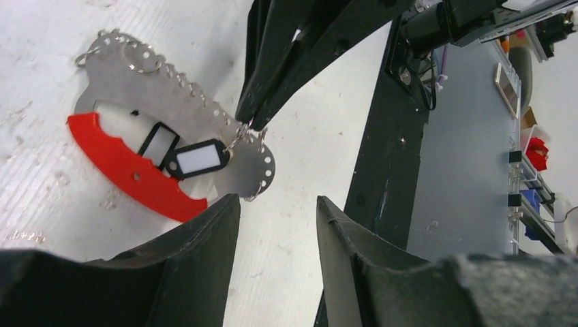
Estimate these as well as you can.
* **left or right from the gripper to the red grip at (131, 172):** left
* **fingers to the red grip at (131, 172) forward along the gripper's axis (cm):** 4.3
